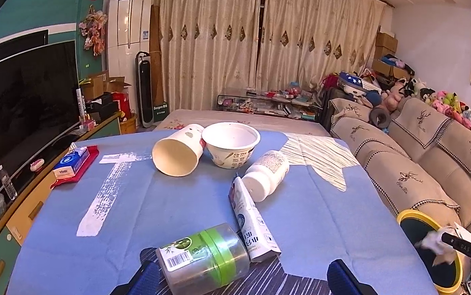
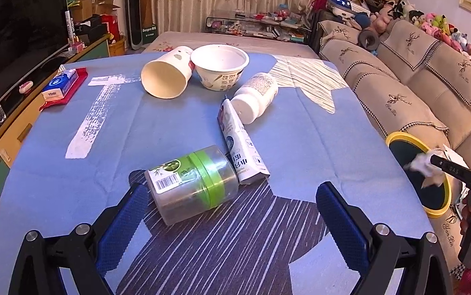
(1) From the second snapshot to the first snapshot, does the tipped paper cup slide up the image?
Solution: no
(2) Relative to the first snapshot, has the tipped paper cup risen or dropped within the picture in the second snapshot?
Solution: risen
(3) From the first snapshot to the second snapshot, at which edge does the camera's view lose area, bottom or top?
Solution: top
